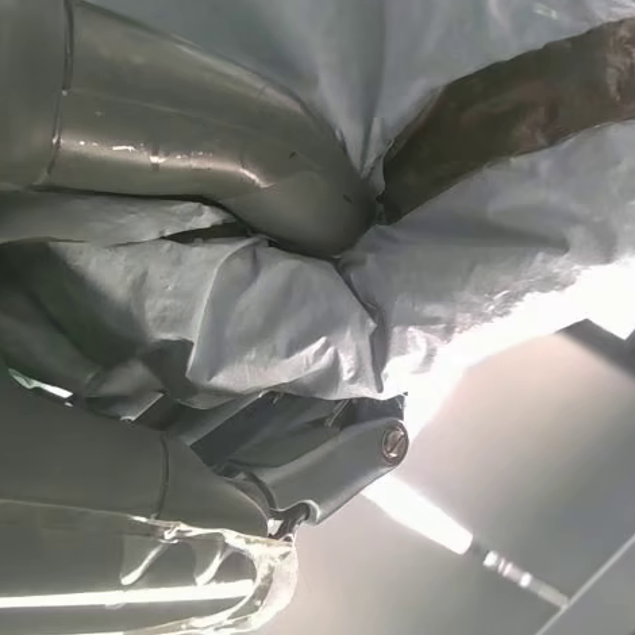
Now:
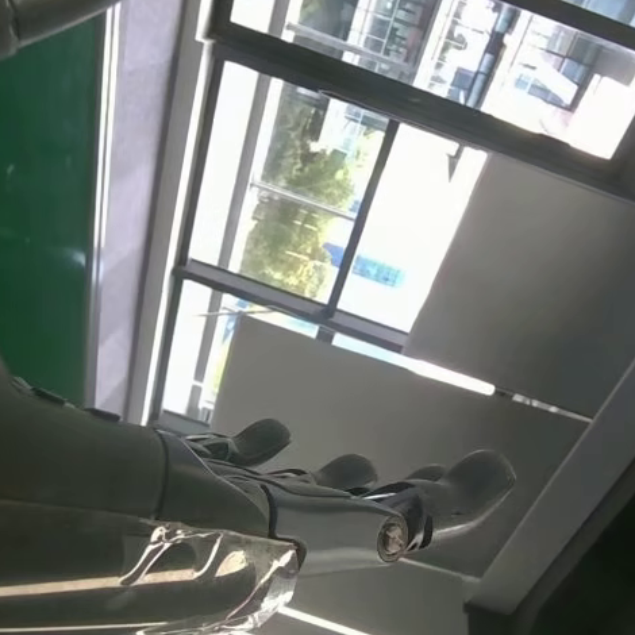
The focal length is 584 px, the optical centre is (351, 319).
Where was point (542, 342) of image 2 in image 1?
[526, 508]
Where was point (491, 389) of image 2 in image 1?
[467, 543]
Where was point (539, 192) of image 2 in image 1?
[548, 354]
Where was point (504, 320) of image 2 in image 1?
[490, 476]
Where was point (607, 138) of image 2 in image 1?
[625, 316]
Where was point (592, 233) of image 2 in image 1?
[596, 407]
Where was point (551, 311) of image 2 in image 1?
[541, 478]
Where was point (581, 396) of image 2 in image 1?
[558, 576]
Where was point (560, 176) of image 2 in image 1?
[571, 343]
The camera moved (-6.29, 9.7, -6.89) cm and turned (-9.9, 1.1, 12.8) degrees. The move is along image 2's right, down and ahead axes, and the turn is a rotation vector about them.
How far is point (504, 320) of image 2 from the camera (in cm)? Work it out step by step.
In image 1: (490, 476)
Lens distortion: small
Corrected for the turn = (490, 476) rotated by (9.9, -1.1, -12.8) degrees = (494, 340)
Shift in y = 340 - 320 = 20 px
Pixels from centre = 340 - 319 = 21 px
Depth = (focal length * move down - pixels from centre * move ahead) / shift = (584 * 9.7 - 21 * (-6.89)) / 20 = (5664.8 - (-144.69)) / 20 = 5809.49 / 20 = 290.5 cm
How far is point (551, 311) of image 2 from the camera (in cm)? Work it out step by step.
In image 1: (541, 478)
Lens distortion: small
Corrected for the turn = (541, 478) rotated by (9.9, -1.1, -12.8) degrees = (543, 331)
Shift in y = 331 - 311 = 20 px
Pixels from centre = 331 - 319 = 12 px
Depth = (focal length * move down - pixels from centre * move ahead) / shift = (584 * 9.7 - 12 * (-6.89)) / 20 = (5664.8 - (-82.68)) / 20 = 5747.48 / 20 = 287.4 cm
